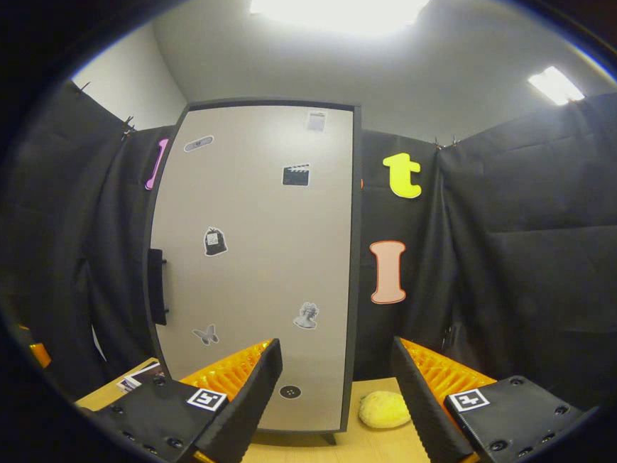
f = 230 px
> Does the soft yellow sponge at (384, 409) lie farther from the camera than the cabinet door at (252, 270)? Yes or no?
Yes
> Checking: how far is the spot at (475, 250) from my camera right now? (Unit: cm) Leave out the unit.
65.0
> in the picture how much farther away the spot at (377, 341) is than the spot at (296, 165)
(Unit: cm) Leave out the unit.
54.2
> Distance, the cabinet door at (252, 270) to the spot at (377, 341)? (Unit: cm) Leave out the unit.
88.4
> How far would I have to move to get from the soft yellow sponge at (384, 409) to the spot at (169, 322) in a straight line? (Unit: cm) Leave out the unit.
67.1
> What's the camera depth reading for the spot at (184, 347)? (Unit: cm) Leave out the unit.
33.1
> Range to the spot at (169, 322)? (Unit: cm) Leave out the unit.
33.5
